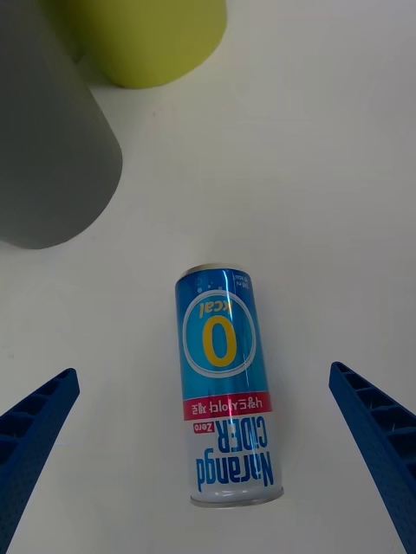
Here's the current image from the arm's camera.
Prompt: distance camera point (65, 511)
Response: 23.4cm.

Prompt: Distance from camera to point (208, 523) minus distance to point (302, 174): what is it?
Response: -7.2cm.

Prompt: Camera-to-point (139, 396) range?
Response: 24.8cm.

